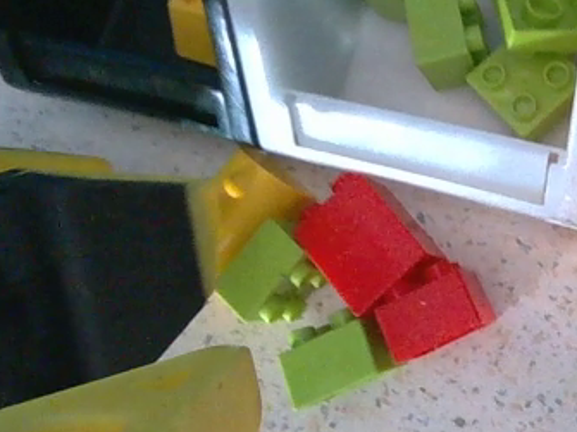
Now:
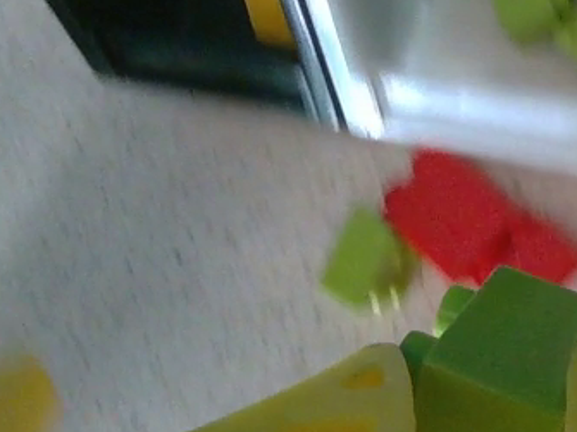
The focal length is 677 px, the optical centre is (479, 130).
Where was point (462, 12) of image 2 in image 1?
[384, 51]
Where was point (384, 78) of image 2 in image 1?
[302, 101]
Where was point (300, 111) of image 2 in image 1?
[214, 129]
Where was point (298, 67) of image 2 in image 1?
[217, 85]
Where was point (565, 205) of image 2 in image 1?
[468, 241]
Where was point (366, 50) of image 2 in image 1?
[286, 73]
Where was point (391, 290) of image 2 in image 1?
[285, 315]
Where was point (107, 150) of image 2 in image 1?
hidden
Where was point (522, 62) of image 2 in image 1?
[437, 102]
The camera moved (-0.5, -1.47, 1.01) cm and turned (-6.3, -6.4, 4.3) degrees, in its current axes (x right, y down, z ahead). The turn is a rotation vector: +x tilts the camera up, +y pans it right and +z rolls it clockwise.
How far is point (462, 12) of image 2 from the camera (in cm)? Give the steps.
In image 1: (384, 51)
Lens distortion: small
Corrected for the turn = (384, 51) rotated by (6.3, 6.4, -4.3) degrees = (451, -20)
Parallax in y = -20 - 12 = -32 px
Pixels from centre = -20 - 130 = -150 px
Depth = (focal length × move down - pixels from centre × move ahead) / parallax = (677 × (-1.47) - (-150) × 1.01) / (-32) = (-995.19 - (-151.5)) / (-32) = -843.69 / (-32) = 26.4 cm
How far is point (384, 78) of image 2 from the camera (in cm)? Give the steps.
In image 1: (302, 101)
Lens distortion: small
Corrected for the turn = (302, 101) rotated by (6.3, 6.4, -4.3) degrees = (375, 38)
Parallax in y = 38 - 78 = -40 px
Pixels from centre = 38 - 130 = -92 px
Depth = (focal length × move down - pixels from centre × move ahead) / parallax = (677 × (-1.47) - (-92) × 1.01) / (-40) = (-995.19 - (-92.92)) / (-40) = -902.27 / (-40) = 22.6 cm
